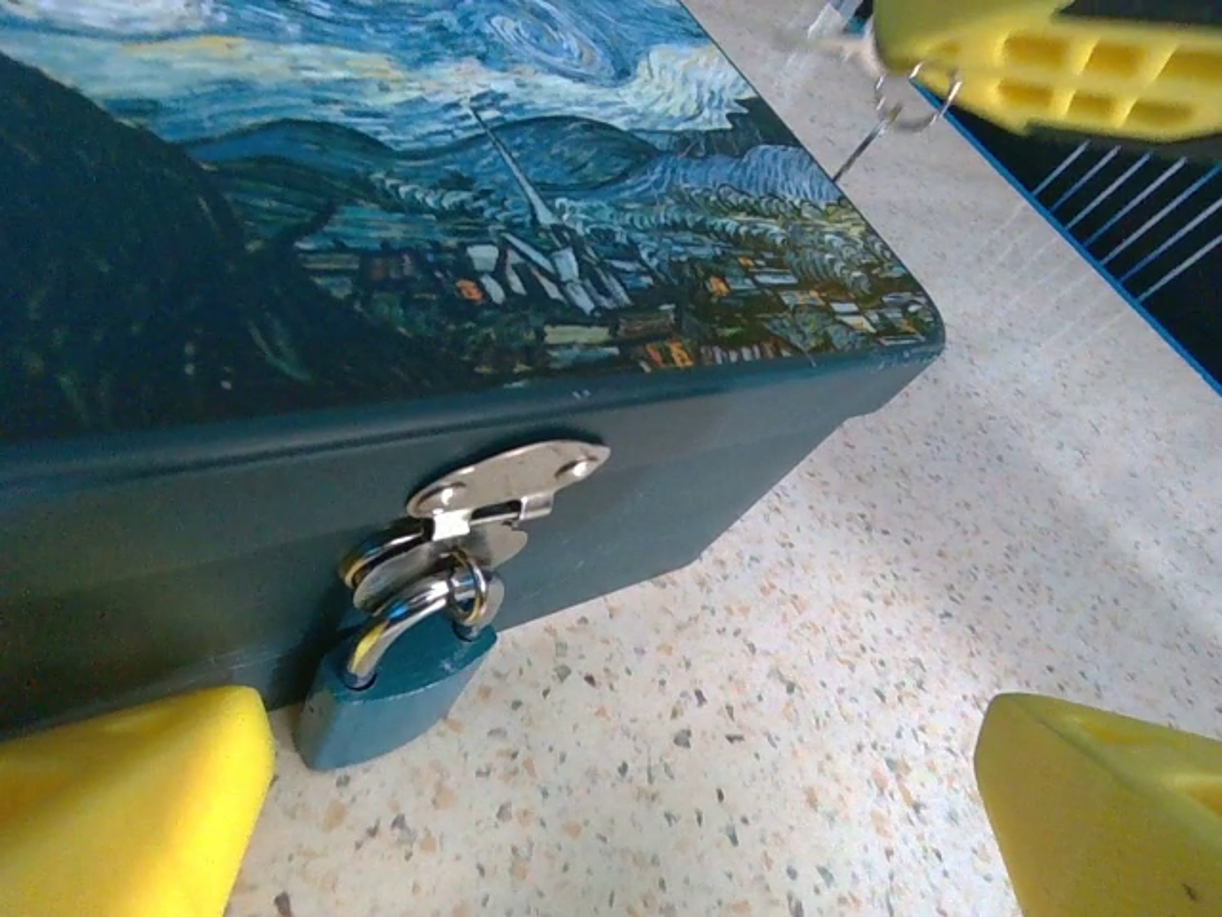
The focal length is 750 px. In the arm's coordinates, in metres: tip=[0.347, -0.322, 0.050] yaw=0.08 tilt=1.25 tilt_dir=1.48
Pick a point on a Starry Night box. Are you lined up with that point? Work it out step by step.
Starry Night box: pixel (337, 249)
Where the gripper would land if it went straight down: (509, 812)
Offset right in the image: about -0.048 m
Offset up in the image: about 0.024 m
Image right, in the arm's axes = (cos(yaw), sin(yaw)) = (cos(0.08), sin(0.08)) = (0.997, 0.080)
Image up, in the arm's axes = (-sin(yaw), cos(yaw)) = (-0.080, 0.997)
Move = offset right * image right + offset up * image up = -0.048 * (0.997, 0.080) + 0.024 * (-0.080, 0.997) = (-0.050, 0.020) m
Goal = tip + move = (0.347, -0.322) + (-0.050, 0.020) = (0.297, -0.302) m
Length of the move = sqrt((-0.050)^2 + 0.020^2) = 0.054 m
Lined up (within 0.02 m)? 0.054 >= 0.02, so no
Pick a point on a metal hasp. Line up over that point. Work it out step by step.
Metal hasp: pixel (422, 577)
Where the gripper would land if it went straight down: (509, 812)
Offset right in the image: about -0.028 m
Offset up in the image: about 0.011 m
Image right, in the arm's axes = (cos(yaw), sin(yaw)) = (cos(0.08), sin(0.08)) = (0.997, 0.080)
Image up, in the arm's axes = (-sin(yaw), cos(yaw)) = (-0.080, 0.997)
Move = offset right * image right + offset up * image up = -0.028 * (0.997, 0.080) + 0.011 * (-0.080, 0.997) = (-0.029, 0.009) m
Goal = tip + move = (0.347, -0.322) + (-0.029, 0.009) = (0.318, -0.313) m
Length of the move = sqrt((-0.029)^2 + 0.009^2) = 0.030 m
Lined up to begin with (within 0.02 m)? 0.030 >= 0.02, so no
